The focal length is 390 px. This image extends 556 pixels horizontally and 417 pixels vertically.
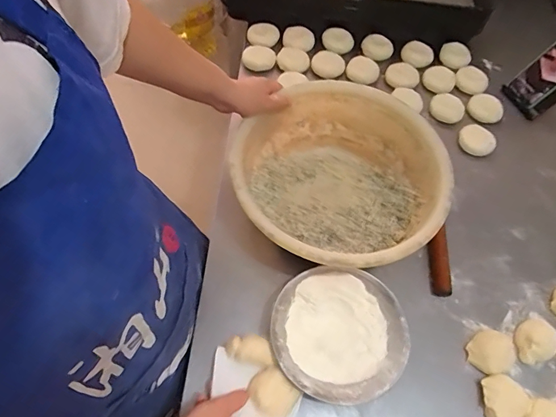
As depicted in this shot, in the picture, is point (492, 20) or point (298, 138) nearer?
point (298, 138)

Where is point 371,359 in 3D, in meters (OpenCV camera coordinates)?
(0.133, 0.216, 0.549)

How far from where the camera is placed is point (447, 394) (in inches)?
21.51

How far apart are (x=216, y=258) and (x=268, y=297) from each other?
109 millimetres

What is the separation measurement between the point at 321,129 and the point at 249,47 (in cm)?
26.4

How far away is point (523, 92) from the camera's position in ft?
2.698

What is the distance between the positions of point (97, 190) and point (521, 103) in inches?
34.03

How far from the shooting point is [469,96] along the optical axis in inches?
33.26

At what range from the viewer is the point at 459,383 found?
1.825 feet

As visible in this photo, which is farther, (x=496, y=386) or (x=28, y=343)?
(x=496, y=386)

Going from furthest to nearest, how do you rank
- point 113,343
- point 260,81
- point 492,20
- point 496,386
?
point 492,20 > point 260,81 > point 496,386 > point 113,343

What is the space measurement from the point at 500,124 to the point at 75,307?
82.3 centimetres

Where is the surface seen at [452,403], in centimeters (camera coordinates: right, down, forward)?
(24.7, 27.6, 53.9)

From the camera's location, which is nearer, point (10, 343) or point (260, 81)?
point (10, 343)

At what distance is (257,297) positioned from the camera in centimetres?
62.5

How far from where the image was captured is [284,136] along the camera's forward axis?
72.6cm

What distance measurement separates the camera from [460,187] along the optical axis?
2.416 feet

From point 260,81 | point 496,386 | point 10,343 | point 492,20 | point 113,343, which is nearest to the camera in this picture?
point 10,343

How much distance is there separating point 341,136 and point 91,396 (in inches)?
22.81

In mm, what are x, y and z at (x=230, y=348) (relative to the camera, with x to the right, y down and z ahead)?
(-66, 196, 540)

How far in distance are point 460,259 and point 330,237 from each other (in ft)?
0.756

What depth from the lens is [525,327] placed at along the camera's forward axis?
57.7 cm

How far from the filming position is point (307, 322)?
0.568m
